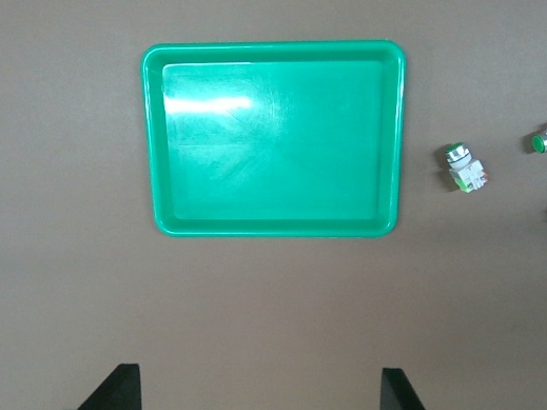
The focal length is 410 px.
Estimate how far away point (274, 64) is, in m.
0.54
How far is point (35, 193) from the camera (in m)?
0.59
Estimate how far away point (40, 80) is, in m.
0.55
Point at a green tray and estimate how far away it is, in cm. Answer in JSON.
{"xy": [275, 137], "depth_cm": 56.0}
